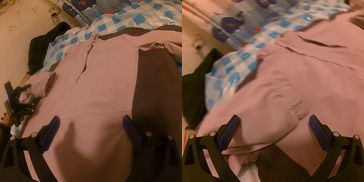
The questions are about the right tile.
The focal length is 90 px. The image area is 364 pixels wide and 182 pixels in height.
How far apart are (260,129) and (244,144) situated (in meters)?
0.033

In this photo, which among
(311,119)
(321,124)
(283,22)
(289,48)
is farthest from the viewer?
(283,22)

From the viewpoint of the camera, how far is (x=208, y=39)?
0.607 metres

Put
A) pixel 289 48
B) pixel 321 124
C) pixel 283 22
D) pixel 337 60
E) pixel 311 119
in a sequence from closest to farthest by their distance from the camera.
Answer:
pixel 321 124 < pixel 311 119 < pixel 337 60 < pixel 289 48 < pixel 283 22

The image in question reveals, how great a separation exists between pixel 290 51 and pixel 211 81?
452mm

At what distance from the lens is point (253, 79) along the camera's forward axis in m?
0.253

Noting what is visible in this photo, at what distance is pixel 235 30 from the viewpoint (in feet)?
1.997

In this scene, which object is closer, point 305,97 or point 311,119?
point 311,119

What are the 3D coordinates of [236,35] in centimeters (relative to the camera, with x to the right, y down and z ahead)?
(-34.0, -51.7, 62.7)

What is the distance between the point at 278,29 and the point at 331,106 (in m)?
0.525

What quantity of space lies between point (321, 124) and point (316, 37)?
26.3cm

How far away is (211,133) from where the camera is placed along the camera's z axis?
63 mm

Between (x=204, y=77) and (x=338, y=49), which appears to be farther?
(x=204, y=77)

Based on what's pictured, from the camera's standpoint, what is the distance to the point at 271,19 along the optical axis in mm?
654

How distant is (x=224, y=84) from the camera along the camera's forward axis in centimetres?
38.2

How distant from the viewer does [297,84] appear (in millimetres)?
171

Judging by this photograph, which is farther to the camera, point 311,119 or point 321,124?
point 311,119

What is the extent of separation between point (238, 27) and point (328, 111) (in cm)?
92.6

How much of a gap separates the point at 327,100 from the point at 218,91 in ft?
1.511

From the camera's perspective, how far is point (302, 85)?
6.46 inches

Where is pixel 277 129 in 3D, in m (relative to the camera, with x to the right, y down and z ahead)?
(0.006, 0.052, 0.110)

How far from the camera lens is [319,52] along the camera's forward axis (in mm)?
178

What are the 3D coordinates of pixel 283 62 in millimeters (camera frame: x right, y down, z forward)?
(29, -82, 237)
